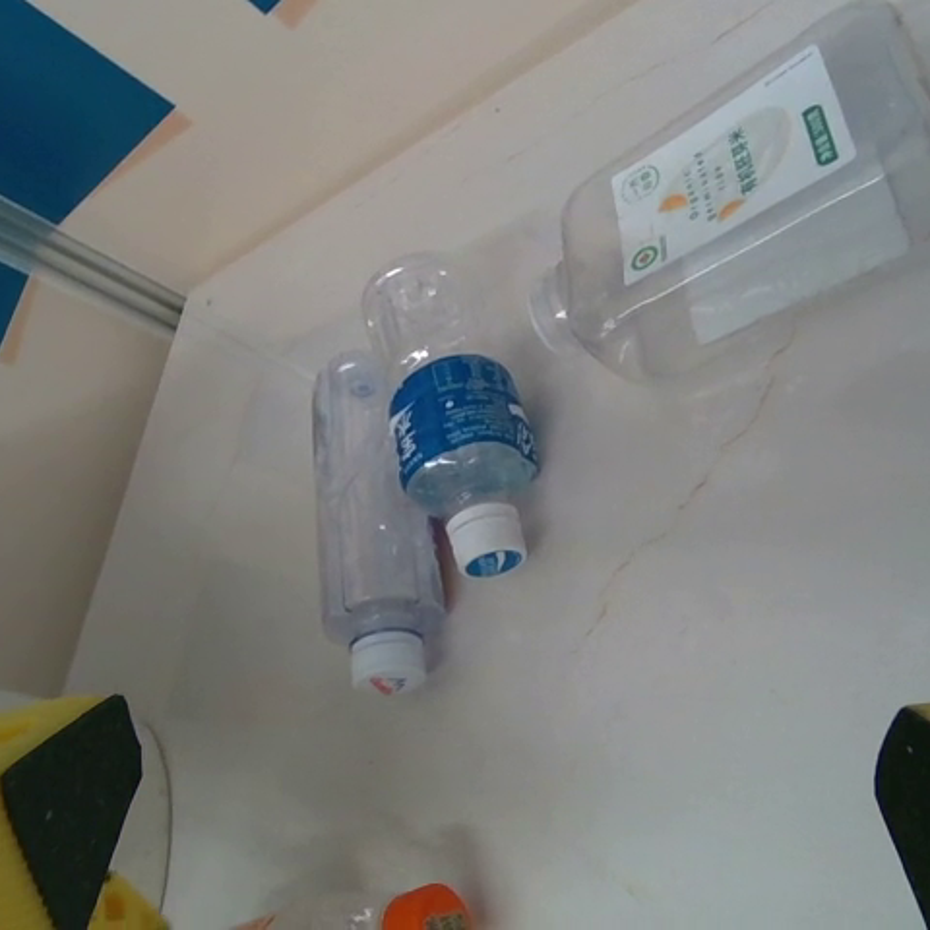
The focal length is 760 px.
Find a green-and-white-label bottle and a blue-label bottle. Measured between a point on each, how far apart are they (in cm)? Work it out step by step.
Green-and-white-label bottle: at (762, 185), depth ≈ 25.5 cm
Blue-label bottle: at (464, 436), depth ≈ 31.7 cm
Difference across the image ≈ 13.2 cm
Depth difference = 31.7 - 25.5 = 6.2 cm
Total distance = √(difference across the image² + depth difference²) = √(13.2² + 6.2²) = 14.6 cm
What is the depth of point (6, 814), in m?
0.072
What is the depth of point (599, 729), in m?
0.283
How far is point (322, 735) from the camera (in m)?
0.390
